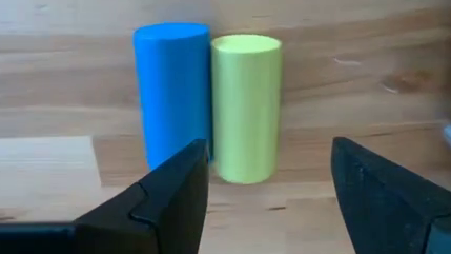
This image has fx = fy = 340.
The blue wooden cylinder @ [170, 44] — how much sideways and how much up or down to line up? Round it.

left 4cm, then up 3cm

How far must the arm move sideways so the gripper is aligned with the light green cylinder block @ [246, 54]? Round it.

left 1cm

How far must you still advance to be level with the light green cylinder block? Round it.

~3cm

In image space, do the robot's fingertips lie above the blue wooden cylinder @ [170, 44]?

no

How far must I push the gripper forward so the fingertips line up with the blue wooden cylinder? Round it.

~3cm

